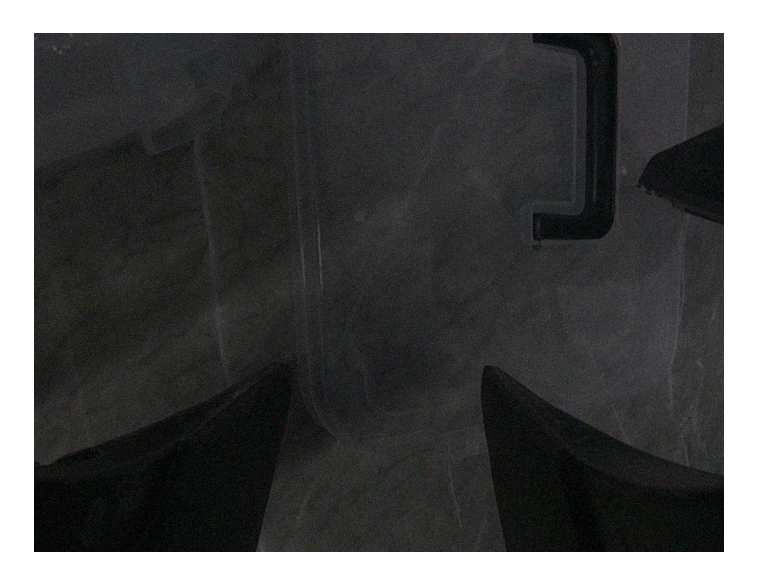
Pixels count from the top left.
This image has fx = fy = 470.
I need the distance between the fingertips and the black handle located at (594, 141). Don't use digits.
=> twelve centimetres
